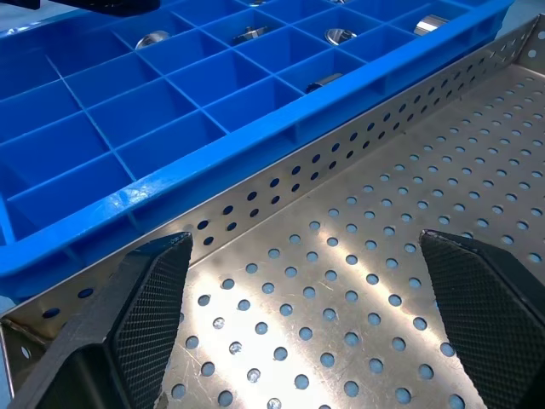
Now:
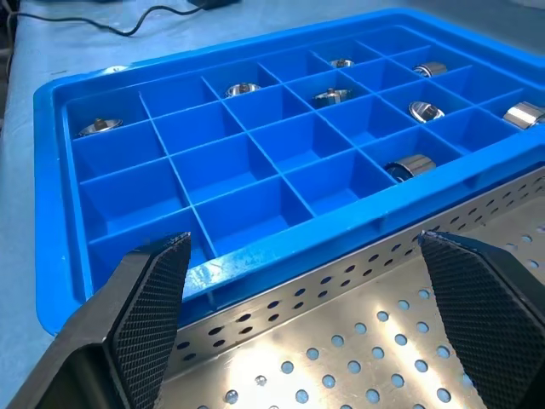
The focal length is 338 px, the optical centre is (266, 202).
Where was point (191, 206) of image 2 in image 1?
[112, 150]
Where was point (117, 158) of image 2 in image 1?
[34, 122]
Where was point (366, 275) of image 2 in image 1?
[295, 191]
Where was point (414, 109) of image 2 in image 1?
[329, 36]
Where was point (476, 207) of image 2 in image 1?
[389, 112]
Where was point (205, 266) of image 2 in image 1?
[123, 191]
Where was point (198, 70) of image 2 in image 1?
[108, 24]
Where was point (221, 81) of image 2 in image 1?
[134, 32]
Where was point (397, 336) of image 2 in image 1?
[329, 239]
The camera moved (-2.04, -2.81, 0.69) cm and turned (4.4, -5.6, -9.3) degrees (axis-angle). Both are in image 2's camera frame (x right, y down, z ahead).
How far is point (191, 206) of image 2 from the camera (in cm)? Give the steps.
Same point in image 1: (112, 150)
Lens distortion: small
Without the rotation = (112, 150) rotated by (-4.4, 5.6, 9.3) degrees = (159, 157)
Disparity in y = 157 - 206 = -49 px
Pixels from centre = 157 - 202 = -45 px
Depth = (focal length * move down - pixels from centre * move ahead) / disparity = (338 * (-2.81) - (-45) * 0.69) / (-49) = (-949.78 - (-31.05)) / (-49) = -918.73 / (-49) = 18.7 cm
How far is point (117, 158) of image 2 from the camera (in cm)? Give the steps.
Same point in image 1: (34, 122)
Lens distortion: small
Without the rotation = (34, 122) rotated by (-4.4, 5.6, 9.3) degrees = (96, 122)
Disparity in y = 122 - 158 = -36 px
Pixels from centre = 122 - 202 = -80 px
Depth = (focal length * move down - pixels from centre * move ahead) / disparity = (338 * (-2.81) - (-80) * 0.69) / (-36) = (-949.78 - (-55.2)) / (-36) = -894.58 / (-36) = 24.8 cm
